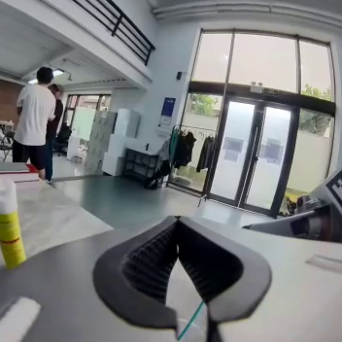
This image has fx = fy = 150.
Of the spot at (x=105, y=17) and the spot at (x=100, y=226), the shallower in depth is the spot at (x=100, y=226).
The distance between the lens and the spot at (x=57, y=225) is 0.47 m.
The direct distance between the spot at (x=82, y=232) and the spot at (x=119, y=149) works out to 3.03 m.
In this image, the depth of the spot at (x=82, y=232) is roughly 0.49 m.
As for the spot at (x=119, y=149) and the spot at (x=79, y=38), the farther away is the spot at (x=119, y=149).
